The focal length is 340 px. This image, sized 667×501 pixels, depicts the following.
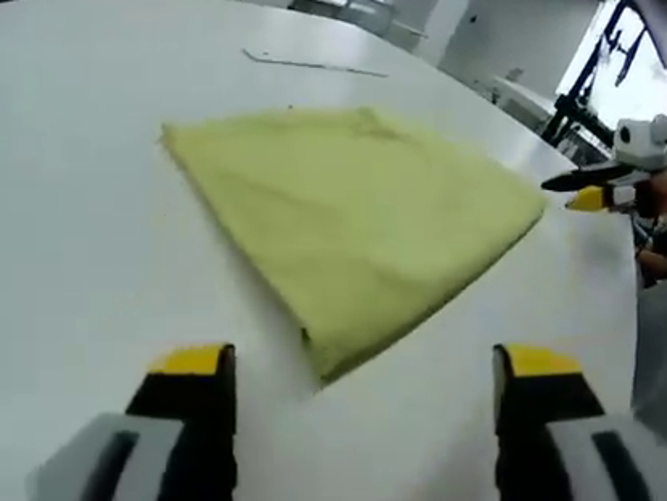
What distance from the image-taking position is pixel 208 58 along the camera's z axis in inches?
14.52

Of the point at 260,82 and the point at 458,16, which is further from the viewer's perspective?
the point at 458,16

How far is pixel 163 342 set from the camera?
12.8 cm

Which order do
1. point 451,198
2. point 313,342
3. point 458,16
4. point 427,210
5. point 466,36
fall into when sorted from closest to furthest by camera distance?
point 313,342
point 427,210
point 451,198
point 458,16
point 466,36

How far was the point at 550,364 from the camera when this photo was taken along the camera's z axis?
3.54 inches

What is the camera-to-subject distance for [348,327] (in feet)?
0.532

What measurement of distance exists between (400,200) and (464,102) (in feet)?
1.888

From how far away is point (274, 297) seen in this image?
0.165 meters

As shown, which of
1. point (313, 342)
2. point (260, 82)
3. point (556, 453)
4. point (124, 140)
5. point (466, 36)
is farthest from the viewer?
point (466, 36)

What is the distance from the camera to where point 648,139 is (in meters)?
0.280

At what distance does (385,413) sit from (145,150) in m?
0.218

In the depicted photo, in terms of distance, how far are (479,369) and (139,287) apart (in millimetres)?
179

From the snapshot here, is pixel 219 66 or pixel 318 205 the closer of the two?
pixel 318 205

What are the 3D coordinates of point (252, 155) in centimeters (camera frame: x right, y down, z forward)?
(-6.0, -6.7, 23.5)

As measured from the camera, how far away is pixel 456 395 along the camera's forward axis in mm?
155

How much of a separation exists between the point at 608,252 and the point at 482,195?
254 millimetres

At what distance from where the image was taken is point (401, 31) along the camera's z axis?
10.206ft

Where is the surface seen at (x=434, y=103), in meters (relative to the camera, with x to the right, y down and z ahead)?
(0.183, -0.267, 0.566)

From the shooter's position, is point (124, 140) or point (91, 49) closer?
point (124, 140)

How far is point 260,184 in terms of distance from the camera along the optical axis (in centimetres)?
21.4

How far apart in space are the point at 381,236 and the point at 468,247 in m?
0.077

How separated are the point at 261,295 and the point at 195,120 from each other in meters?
0.177

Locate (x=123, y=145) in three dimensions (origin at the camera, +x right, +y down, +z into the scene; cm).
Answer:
(-15.1, -6.9, 20.1)
